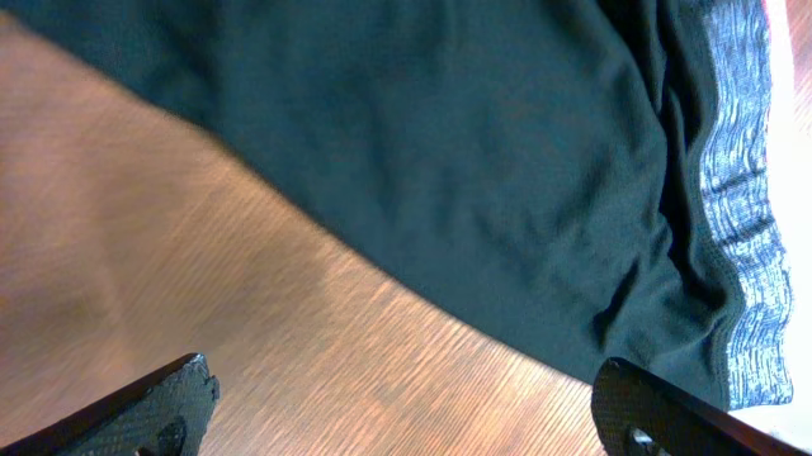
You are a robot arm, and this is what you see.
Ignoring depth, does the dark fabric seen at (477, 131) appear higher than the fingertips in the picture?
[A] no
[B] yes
[B] yes
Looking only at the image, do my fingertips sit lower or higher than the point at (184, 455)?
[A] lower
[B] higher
[B] higher
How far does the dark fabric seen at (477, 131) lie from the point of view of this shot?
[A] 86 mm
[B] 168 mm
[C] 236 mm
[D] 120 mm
[B] 168 mm
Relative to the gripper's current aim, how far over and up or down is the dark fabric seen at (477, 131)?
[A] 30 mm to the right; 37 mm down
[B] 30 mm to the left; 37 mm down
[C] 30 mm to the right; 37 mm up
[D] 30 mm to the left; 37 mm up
[C] 30 mm to the right; 37 mm up
